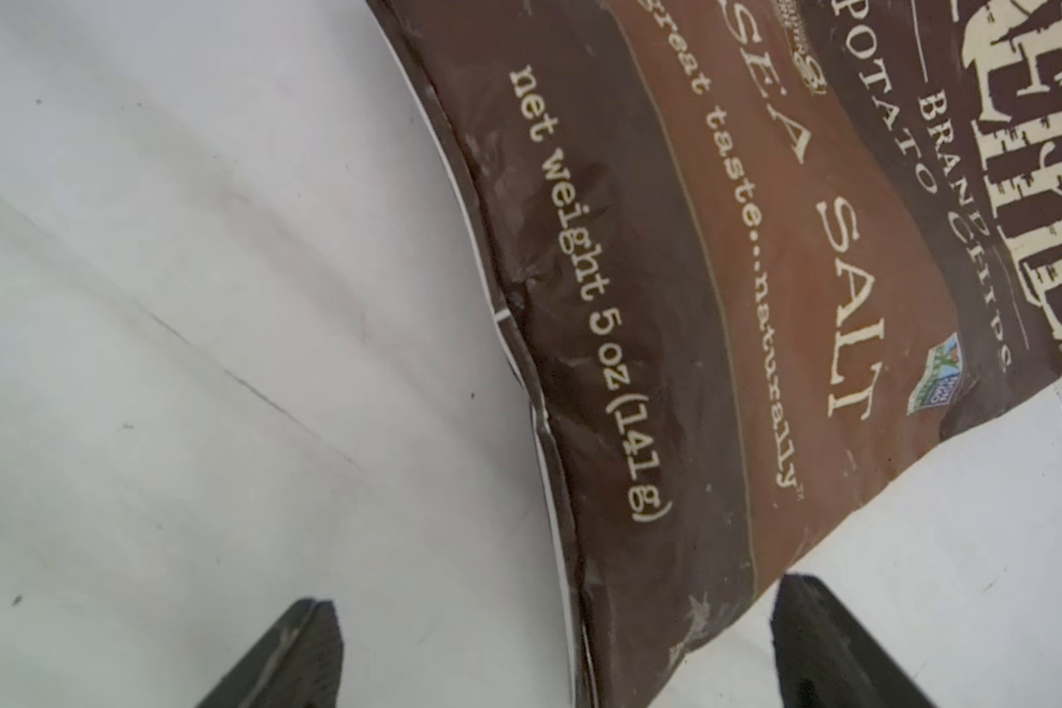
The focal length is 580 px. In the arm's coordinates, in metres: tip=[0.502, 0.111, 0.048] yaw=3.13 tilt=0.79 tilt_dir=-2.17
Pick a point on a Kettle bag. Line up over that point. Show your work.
Kettle bag: at (741, 273)
Spot straight below the gripper: (443, 563)
Offset right in the picture ≈ 0.058 m
Offset up in the picture ≈ 0.060 m
Picture right, in the arm's axes = (cos(yaw), sin(yaw)) = (cos(3.13), sin(3.13)) = (-1.000, 0.012)
Picture up, in the arm's axes = (-sin(yaw), cos(yaw)) = (-0.012, -1.000)
Move = offset right · picture right + offset up · picture up = 0.058 · (-1.000, 0.012) + 0.060 · (-0.012, -1.000) = (-0.059, -0.059) m
New position = tip + move = (0.502, 0.111) + (-0.059, -0.059) = (0.443, 0.052) m
Length of the move = √((-0.059)² + (-0.059)²) = 0.083 m
Lined up before moving (within 0.02 m)? 0.083 ≥ 0.02, so no
